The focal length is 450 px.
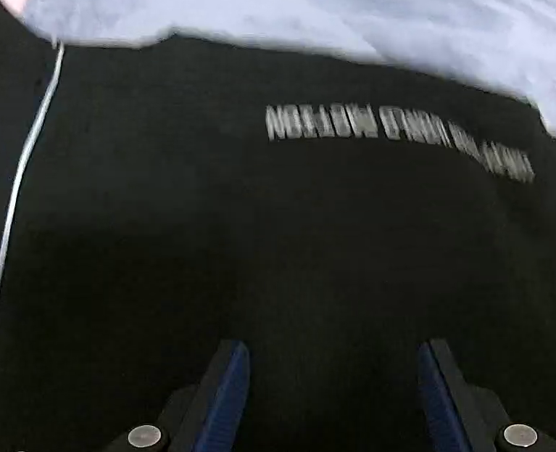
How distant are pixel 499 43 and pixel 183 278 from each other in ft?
1.489

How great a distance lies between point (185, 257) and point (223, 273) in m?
0.015

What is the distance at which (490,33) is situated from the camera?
438mm

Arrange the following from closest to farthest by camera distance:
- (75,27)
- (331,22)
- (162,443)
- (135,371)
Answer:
(162,443) → (135,371) → (75,27) → (331,22)

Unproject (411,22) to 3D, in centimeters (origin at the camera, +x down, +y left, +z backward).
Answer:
(-20.3, -12.7, -40.0)

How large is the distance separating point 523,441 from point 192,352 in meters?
0.112

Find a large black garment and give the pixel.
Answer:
[275, 244]

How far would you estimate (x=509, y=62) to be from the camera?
42.8cm

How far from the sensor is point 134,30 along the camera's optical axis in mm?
293

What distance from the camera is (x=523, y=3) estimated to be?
49.5 cm

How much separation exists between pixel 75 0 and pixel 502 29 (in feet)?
1.494

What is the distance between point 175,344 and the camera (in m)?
0.151

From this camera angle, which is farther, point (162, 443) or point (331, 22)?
point (331, 22)

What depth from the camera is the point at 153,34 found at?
0.298 m

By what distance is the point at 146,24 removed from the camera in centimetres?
29.9

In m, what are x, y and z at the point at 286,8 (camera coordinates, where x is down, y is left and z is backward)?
(-0.186, -0.003, -0.354)

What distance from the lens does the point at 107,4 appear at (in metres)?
0.293
